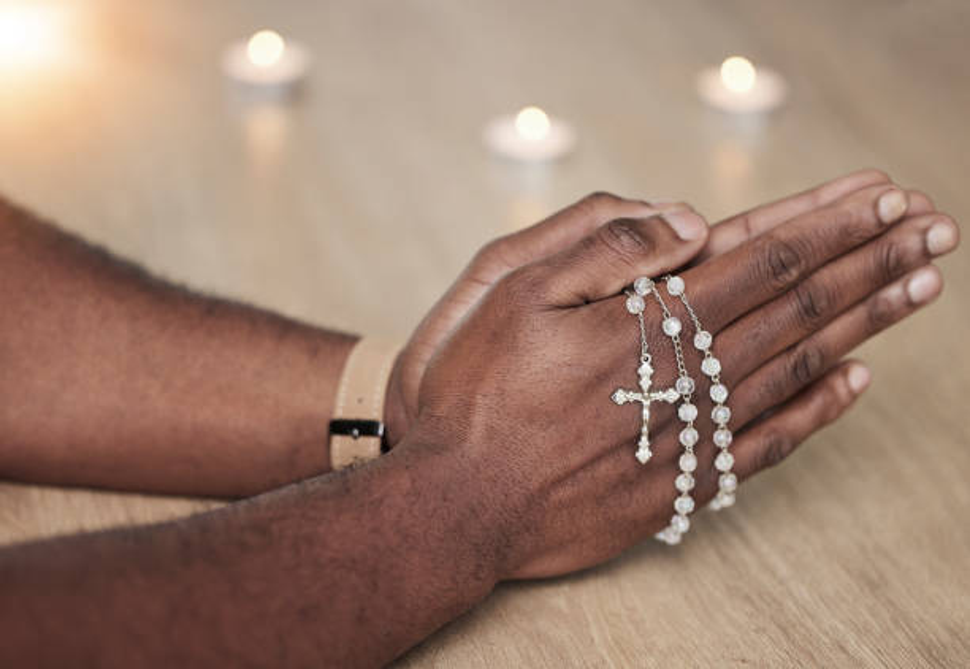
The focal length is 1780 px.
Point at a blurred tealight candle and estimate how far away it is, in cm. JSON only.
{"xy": [530, 137], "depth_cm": 82.3}
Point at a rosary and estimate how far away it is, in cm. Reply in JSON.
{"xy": [685, 403], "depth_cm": 55.8}
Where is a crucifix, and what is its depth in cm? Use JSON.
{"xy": [645, 403], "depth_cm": 55.1}
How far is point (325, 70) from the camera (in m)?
0.922
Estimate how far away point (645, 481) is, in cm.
56.5
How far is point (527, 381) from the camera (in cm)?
54.4
